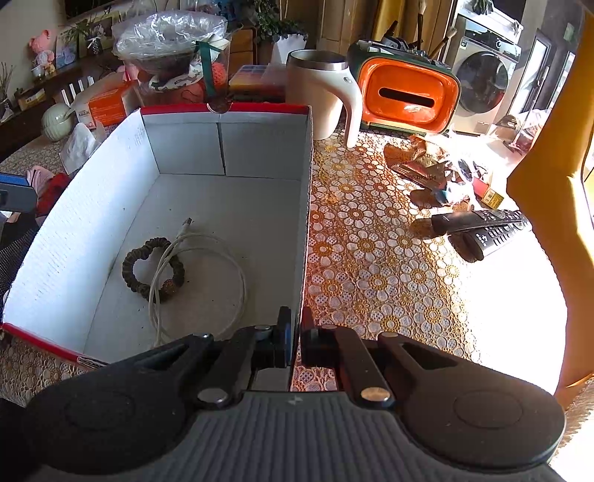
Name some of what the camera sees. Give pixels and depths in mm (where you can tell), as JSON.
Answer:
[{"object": "orange tissue holder", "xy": [407, 96], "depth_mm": 370}, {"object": "white USB cable", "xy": [201, 267]}, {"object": "box", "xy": [230, 193], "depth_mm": 317}, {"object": "cream mug", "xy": [321, 100], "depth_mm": 337}, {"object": "brown bead bracelet", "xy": [154, 269]}, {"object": "lace tablecloth", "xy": [371, 267]}]

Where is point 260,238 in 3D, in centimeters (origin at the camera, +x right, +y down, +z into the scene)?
(-3.5, -0.9, 28.1)

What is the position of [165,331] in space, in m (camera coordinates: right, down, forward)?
(-0.112, 0.073, 0.215)

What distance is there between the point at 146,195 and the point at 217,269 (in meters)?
0.151

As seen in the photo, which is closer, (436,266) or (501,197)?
(436,266)

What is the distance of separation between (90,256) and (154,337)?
0.324 feet

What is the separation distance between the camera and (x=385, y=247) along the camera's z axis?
0.943 ft

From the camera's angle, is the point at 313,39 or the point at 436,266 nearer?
the point at 436,266

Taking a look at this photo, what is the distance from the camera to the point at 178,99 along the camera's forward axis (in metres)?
0.399

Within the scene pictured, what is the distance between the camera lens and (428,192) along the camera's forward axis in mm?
347

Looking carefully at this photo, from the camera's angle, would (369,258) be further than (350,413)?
Yes

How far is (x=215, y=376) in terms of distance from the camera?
0.061 m

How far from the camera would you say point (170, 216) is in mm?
293

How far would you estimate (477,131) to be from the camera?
1536 millimetres

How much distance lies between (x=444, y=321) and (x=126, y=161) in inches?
14.70

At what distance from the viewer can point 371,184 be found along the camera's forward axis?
0.347m

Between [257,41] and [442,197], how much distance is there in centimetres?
144.5

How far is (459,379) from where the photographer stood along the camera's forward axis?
0.055 meters
